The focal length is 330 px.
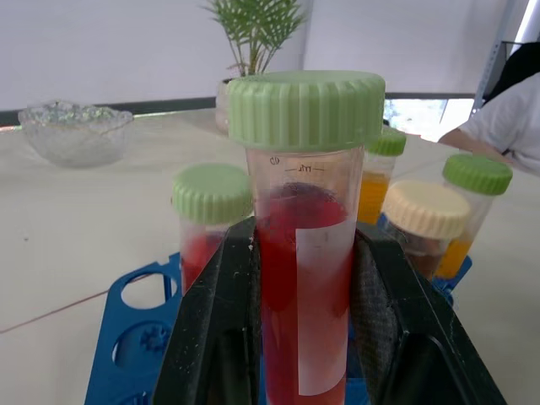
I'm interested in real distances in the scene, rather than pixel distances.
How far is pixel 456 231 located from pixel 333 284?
88 mm

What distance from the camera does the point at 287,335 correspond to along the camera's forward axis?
8.7 centimetres

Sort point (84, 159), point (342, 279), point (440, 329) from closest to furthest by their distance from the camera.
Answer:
point (440, 329) → point (342, 279) → point (84, 159)

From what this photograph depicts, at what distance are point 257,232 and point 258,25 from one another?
0.485m

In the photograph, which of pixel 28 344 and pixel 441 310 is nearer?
pixel 441 310

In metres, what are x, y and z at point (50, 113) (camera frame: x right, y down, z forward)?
(-0.284, -0.116, 0.422)

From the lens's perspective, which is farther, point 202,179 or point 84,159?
point 84,159

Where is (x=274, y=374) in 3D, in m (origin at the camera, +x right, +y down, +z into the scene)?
(0.001, 0.050, 0.096)

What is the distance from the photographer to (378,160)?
22.4 cm

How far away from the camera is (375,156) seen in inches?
8.75

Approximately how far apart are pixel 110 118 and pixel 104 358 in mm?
404

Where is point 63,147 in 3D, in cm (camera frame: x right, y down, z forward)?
(-24.7, -6.7, 39.2)

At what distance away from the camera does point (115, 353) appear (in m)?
0.150

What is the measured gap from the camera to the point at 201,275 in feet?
0.230

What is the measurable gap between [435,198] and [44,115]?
1.518 ft

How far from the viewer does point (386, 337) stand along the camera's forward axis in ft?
0.204

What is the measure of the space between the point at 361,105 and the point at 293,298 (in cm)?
4.7

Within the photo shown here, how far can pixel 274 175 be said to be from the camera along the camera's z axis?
7.1 centimetres

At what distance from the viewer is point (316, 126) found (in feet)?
0.200

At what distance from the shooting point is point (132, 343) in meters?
0.156

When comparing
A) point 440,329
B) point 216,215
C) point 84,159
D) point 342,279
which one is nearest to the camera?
point 440,329

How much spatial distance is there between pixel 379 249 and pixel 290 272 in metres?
0.021

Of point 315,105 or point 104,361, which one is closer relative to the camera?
point 315,105
